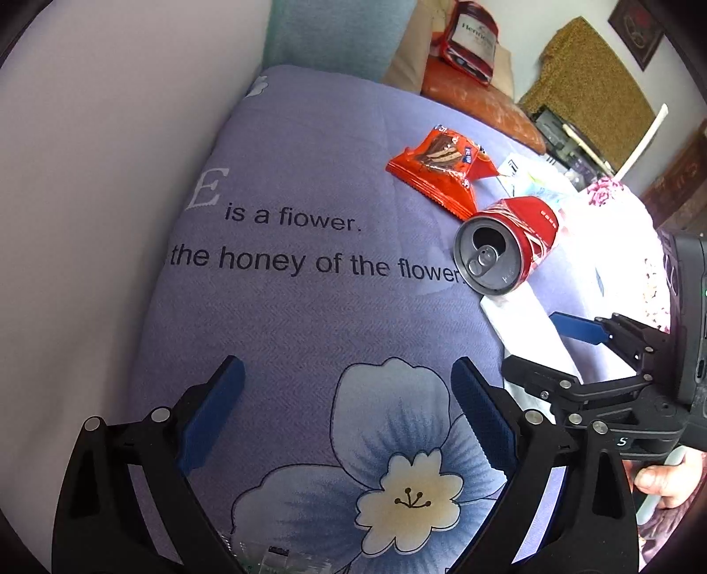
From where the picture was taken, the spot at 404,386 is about 135 millimeters away.
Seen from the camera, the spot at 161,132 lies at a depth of 110 millimeters.
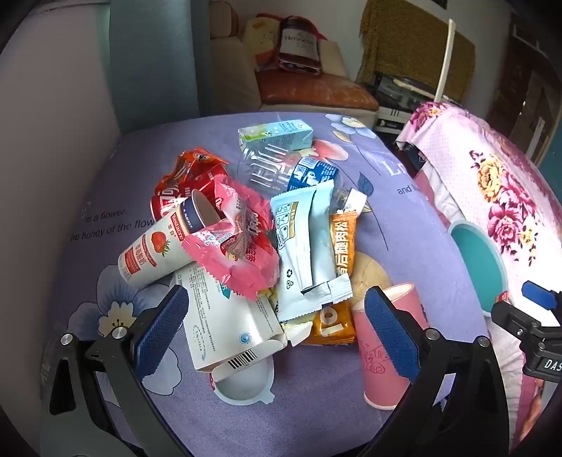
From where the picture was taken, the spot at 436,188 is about 591 millimeters away.
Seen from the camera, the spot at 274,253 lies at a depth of 177 millimeters.
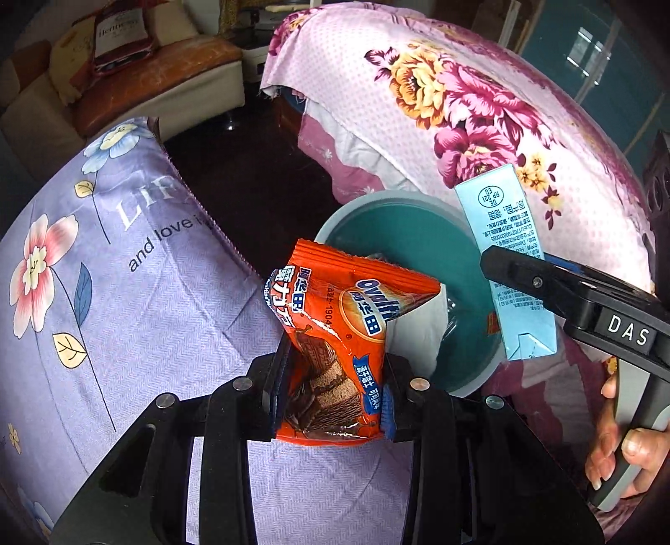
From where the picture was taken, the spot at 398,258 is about 391 millimeters away.
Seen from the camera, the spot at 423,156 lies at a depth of 350 millimeters.
